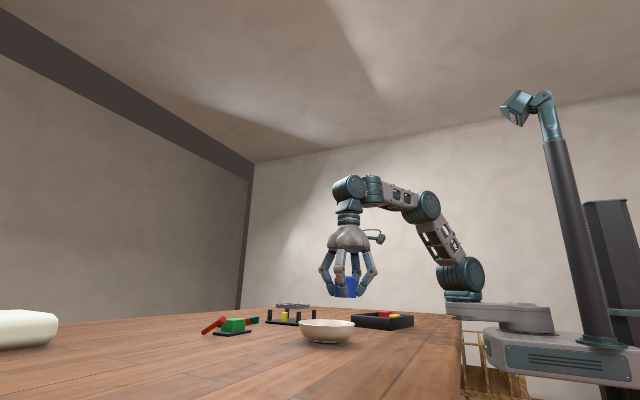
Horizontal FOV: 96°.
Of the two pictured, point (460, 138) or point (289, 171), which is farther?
point (289, 171)

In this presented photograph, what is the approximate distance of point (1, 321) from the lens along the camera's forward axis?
2.110ft

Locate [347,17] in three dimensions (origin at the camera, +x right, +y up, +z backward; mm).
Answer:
(225, 1491, -2357)

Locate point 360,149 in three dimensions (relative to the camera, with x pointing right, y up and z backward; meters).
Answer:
(0.615, 0.767, -4.380)

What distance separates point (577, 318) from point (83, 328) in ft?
12.69

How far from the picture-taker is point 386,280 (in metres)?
3.69

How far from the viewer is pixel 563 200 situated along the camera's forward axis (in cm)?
76.7

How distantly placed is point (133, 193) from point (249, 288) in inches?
84.69

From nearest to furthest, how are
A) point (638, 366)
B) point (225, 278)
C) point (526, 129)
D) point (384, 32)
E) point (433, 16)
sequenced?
point (638, 366)
point (433, 16)
point (384, 32)
point (526, 129)
point (225, 278)

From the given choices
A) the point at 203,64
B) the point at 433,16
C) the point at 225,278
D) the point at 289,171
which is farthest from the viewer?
the point at 225,278

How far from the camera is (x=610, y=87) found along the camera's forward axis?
10.027ft

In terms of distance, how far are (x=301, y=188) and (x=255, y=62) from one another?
85.33 inches

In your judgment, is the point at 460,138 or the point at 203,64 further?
the point at 460,138

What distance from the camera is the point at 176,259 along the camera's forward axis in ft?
14.54

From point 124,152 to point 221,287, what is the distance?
2719 millimetres

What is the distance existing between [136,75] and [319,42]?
202.1 cm

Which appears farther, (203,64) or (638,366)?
(203,64)

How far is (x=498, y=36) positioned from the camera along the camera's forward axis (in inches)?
98.01

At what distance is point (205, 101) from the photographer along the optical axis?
349.2 cm

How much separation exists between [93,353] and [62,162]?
3593mm

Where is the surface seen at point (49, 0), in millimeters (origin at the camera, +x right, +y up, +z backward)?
(-2147, 1583, -2288)

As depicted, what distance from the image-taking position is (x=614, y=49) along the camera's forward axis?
8.482 feet

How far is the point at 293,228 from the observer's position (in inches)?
177.24
